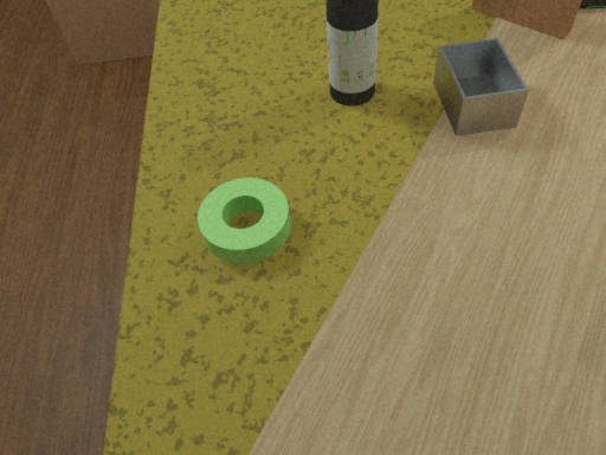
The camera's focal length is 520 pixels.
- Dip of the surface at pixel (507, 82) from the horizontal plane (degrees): 90
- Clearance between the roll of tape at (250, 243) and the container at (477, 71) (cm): 16
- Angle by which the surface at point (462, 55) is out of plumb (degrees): 0
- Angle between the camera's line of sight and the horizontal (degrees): 53
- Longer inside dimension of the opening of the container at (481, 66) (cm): 7
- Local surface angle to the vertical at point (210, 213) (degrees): 90
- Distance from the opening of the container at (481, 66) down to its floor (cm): 4
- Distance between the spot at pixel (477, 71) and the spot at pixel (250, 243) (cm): 27
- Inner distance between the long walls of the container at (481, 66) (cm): 5
